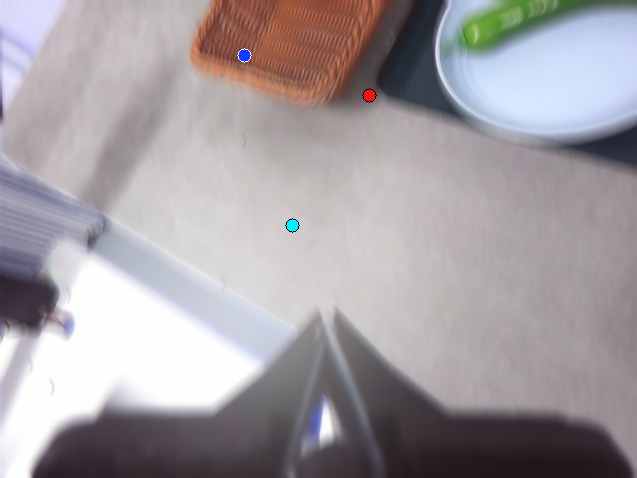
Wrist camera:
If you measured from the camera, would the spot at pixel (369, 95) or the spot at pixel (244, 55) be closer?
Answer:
the spot at pixel (369, 95)
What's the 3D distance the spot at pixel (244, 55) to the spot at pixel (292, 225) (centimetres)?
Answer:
21.2 centimeters
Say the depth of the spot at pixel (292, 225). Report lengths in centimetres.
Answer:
43.2 centimeters
